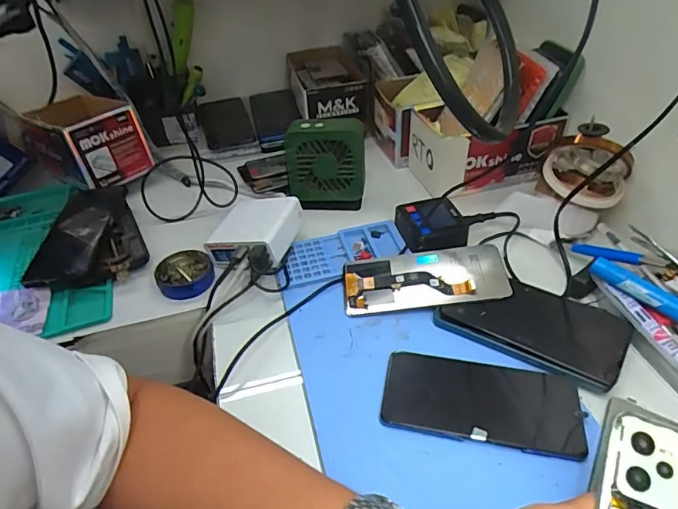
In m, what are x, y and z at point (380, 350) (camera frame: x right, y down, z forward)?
(0.038, 0.089, 0.433)

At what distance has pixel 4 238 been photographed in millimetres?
603

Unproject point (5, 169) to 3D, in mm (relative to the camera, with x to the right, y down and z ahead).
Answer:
(-460, -117, 645)

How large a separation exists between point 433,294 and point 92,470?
1.043ft

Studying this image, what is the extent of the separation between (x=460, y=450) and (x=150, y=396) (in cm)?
23.6

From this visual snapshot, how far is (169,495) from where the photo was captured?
0.959 ft

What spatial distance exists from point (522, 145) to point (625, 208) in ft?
0.475

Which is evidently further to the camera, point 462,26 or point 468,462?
point 462,26

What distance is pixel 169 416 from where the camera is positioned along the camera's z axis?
324 millimetres

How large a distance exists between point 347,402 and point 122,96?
0.542 m

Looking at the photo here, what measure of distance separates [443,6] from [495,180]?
1.343 feet

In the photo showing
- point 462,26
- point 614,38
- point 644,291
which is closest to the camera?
point 644,291

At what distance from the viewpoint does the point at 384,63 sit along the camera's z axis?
688 mm

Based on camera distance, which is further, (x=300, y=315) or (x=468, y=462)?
(x=300, y=315)

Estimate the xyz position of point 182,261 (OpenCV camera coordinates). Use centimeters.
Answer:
(-17.8, 0.8, 53.4)

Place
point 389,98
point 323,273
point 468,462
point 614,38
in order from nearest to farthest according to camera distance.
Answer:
point 468,462 < point 323,273 < point 614,38 < point 389,98

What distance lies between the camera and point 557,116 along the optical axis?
0.594 m

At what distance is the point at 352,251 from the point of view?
1.748 feet

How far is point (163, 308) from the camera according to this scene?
19.55 inches

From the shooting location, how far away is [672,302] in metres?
0.413

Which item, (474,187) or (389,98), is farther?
(389,98)

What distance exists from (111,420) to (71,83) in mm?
636

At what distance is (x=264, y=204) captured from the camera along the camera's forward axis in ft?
1.812
